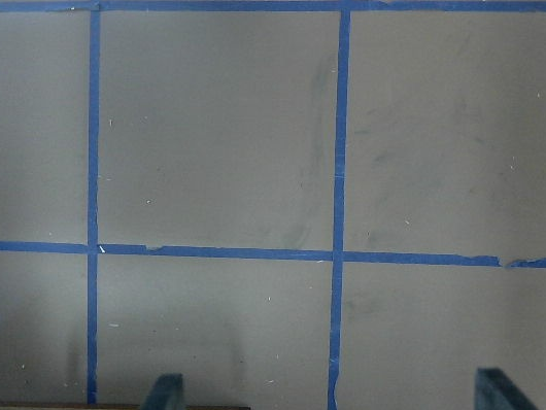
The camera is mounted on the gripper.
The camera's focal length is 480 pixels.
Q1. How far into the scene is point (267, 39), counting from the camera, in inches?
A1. It's about 18.1 in away.

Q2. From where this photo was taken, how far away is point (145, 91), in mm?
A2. I'd say 474 mm.

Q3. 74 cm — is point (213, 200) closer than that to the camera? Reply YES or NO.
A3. YES.

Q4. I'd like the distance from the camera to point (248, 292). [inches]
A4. Its depth is about 18.7 in.

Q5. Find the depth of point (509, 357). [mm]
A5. Its depth is about 455 mm.

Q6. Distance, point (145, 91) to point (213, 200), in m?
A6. Close to 0.126 m.

